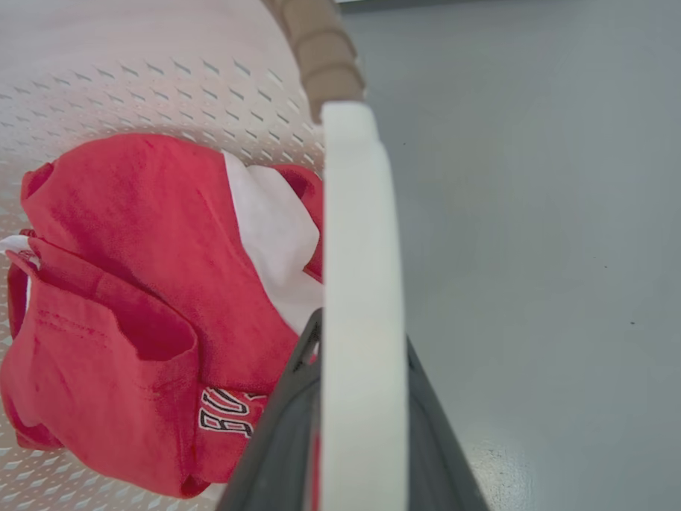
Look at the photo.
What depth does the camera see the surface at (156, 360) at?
approx. 14.8 cm
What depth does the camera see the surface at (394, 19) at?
approx. 21.7 cm
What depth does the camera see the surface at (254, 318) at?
approx. 15.4 cm
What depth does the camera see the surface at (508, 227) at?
approx. 19.2 cm
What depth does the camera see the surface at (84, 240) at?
approx. 16.9 cm
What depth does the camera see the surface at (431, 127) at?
approx. 20.7 cm
